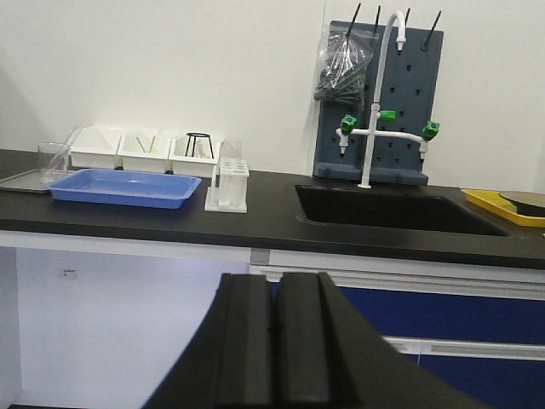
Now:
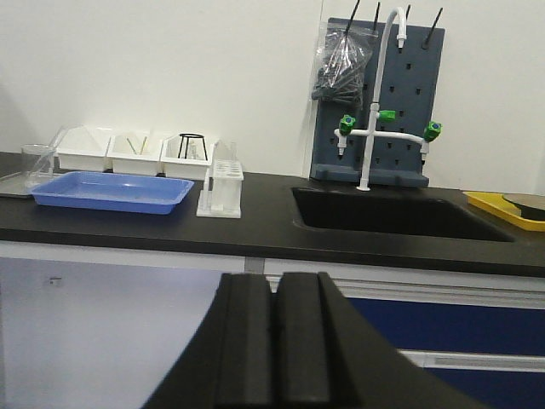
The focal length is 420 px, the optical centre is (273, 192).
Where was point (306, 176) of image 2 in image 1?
[310, 174]
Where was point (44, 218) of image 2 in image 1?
[62, 211]
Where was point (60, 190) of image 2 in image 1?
[74, 186]
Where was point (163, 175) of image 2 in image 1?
[172, 172]
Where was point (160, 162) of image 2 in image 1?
[168, 160]
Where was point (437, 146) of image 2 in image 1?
[436, 146]
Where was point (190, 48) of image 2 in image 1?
[197, 51]
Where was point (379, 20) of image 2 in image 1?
[379, 23]
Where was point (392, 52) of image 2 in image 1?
[392, 54]
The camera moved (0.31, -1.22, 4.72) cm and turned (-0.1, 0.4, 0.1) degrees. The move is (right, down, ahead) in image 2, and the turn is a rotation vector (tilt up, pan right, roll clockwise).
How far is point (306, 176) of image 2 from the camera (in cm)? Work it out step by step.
Match in image 1: (310, 174)
Lens distortion: small
Corrected for the turn = (310, 174) rotated by (0.1, -0.4, -0.1) degrees = (307, 173)
Shift in y = 173 − 176 = -3 px, too small to triangulate
Estimated depth ≈ 155.3 cm
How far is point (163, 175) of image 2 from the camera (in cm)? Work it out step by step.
Match in image 1: (172, 172)
Lens distortion: small
Corrected for the turn = (172, 172) rotated by (0.1, -0.4, -0.1) degrees = (169, 171)
Shift in x = 169 − 163 = 6 px, too small to triangulate
Estimated depth ≈ 134.9 cm
